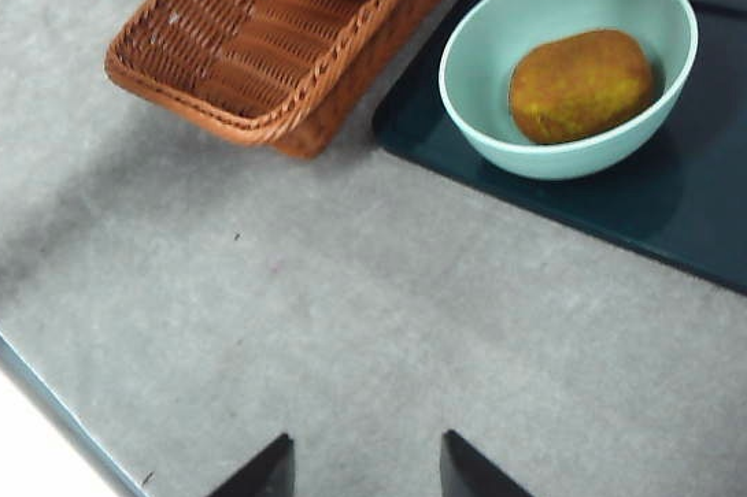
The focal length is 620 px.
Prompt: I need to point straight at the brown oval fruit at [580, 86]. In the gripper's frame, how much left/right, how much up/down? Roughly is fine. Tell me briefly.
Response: You'd move 10 centimeters right and 6 centimeters up.

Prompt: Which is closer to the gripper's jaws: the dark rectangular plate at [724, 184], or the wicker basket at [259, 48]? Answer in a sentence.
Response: Comparing distances from the fingertips to the dark rectangular plate at [724, 184] and to the wicker basket at [259, 48], the shorter one belongs to the dark rectangular plate.

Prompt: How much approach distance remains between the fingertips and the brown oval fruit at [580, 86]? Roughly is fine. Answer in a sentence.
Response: For the fingertips to be even with the brown oval fruit at [580, 86], the arm must advance 22 centimeters.

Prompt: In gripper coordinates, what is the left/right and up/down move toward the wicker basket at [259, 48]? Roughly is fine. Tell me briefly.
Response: Move 8 centimeters left and 8 centimeters up.

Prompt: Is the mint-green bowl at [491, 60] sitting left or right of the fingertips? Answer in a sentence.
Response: The lateral correction needed for the mint-green bowl at [491, 60] is to the right.

